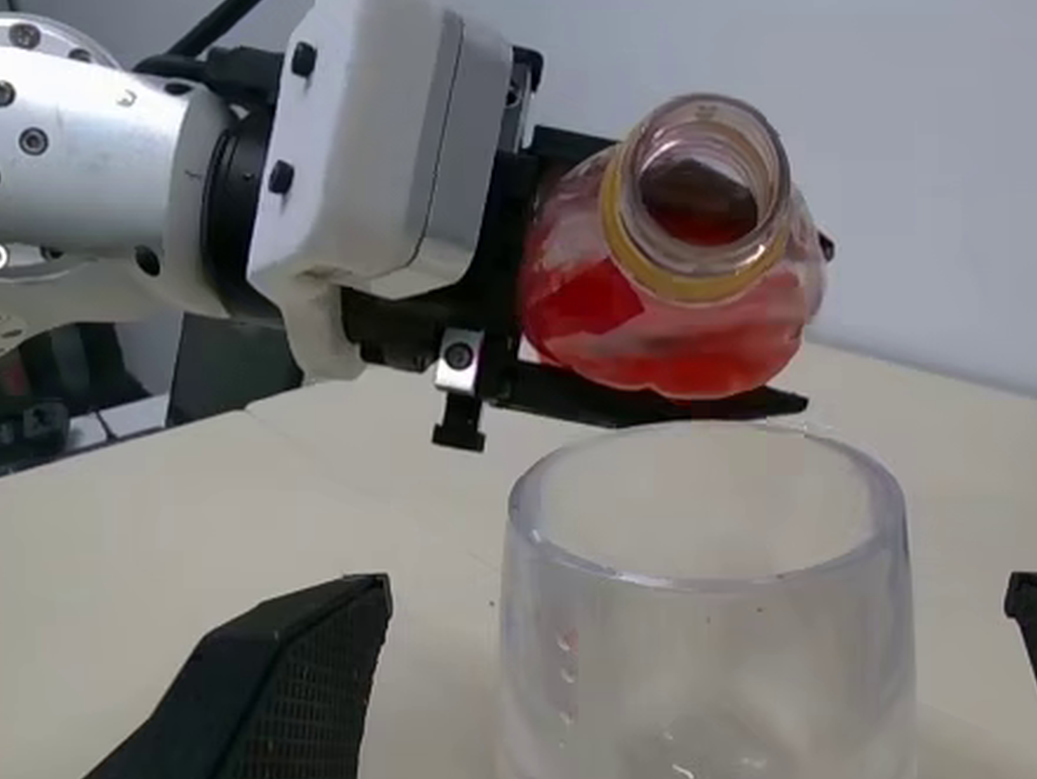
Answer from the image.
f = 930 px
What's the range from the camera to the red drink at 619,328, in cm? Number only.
16.4
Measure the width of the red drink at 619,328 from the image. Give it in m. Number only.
0.055
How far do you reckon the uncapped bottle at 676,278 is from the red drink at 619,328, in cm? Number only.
1.6
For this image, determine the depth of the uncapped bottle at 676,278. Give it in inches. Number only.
5.9
